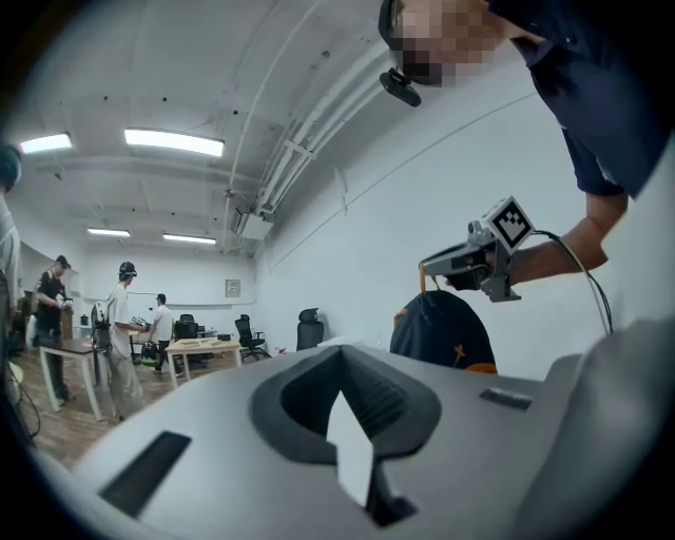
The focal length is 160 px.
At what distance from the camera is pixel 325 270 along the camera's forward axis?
5.967ft

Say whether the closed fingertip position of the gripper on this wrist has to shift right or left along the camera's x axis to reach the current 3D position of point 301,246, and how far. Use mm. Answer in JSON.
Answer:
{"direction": "left", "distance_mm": 567}

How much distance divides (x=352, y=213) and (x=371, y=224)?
0.284 meters

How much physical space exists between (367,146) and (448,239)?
1271 mm

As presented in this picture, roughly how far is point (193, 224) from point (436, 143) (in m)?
4.839

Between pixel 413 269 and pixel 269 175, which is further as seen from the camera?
pixel 269 175

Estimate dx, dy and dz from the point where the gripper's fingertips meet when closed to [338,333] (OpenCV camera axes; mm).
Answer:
(-13, 628, 1487)

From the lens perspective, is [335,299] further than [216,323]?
No

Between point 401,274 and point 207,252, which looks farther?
point 207,252

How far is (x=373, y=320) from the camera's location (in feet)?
4.134

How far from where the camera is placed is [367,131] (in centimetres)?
138.0

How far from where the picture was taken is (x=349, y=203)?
5.066ft

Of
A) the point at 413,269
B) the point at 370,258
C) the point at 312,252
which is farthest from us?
the point at 312,252

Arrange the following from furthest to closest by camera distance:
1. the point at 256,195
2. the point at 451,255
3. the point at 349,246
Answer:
1. the point at 256,195
2. the point at 349,246
3. the point at 451,255

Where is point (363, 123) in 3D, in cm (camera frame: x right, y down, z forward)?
(28.4, -165.9, 143.1)

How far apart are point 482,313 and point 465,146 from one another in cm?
104.6

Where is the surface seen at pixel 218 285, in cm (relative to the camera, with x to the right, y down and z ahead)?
(-357.7, 48.9, 409.7)

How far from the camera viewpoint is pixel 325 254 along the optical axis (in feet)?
6.009

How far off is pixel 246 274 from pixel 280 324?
2.692m

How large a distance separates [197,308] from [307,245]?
4.087m

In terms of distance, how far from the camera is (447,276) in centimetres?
26.2

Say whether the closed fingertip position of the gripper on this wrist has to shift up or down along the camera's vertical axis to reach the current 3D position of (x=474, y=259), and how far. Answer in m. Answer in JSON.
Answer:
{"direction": "up", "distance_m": 0.067}

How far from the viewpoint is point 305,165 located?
1.641m

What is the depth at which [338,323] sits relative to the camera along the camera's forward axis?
160.6 centimetres

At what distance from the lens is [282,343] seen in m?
2.858

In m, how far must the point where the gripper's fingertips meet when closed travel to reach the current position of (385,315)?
1.168

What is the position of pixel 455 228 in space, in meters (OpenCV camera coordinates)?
(0.699, -0.244, 0.815)
